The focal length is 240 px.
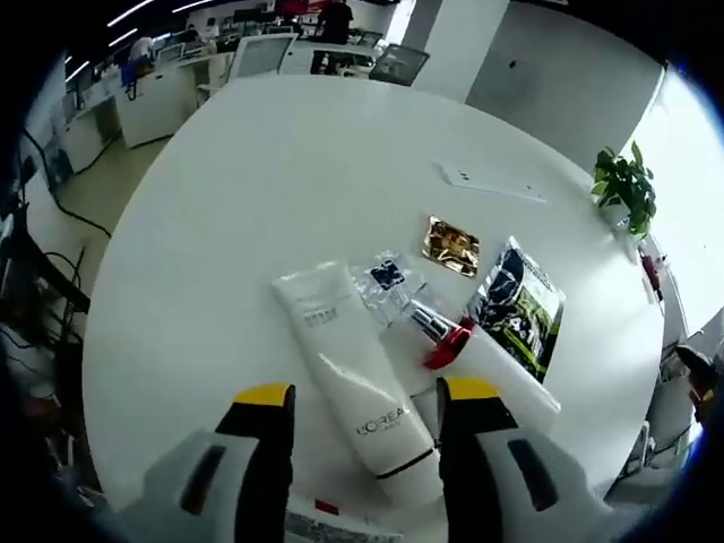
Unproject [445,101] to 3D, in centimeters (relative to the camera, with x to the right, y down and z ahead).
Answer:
(27.1, -58.7, 63.7)

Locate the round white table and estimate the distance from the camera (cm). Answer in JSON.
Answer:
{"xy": [261, 181], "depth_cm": 23.5}

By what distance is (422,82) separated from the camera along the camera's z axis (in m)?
1.897

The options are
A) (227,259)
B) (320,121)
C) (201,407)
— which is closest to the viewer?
(201,407)

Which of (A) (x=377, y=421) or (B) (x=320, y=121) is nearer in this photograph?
(A) (x=377, y=421)

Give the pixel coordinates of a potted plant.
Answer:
(625, 189)

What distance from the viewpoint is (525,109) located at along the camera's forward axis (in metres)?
1.848

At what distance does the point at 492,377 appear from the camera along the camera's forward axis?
13.0 cm

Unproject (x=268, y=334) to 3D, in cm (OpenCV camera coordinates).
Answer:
(-6.9, 4.4, 15.4)

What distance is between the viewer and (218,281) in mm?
166

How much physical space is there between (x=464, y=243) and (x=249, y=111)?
1.436 feet

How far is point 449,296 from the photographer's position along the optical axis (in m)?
0.200

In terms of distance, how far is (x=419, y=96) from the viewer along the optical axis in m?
0.581

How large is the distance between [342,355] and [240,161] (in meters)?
0.262

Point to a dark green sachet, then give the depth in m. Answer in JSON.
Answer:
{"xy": [517, 304], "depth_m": 0.209}

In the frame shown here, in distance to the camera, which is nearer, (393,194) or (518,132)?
(393,194)

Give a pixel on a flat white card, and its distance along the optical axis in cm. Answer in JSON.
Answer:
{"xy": [490, 181], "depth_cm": 34.5}

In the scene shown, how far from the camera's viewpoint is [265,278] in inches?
6.94

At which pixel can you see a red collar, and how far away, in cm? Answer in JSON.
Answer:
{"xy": [451, 344], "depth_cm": 14.2}

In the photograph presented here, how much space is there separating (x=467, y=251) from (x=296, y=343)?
18.7 cm

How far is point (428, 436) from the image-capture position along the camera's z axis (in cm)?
11.4

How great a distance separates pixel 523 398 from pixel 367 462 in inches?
4.44

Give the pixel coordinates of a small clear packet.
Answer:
(386, 277)
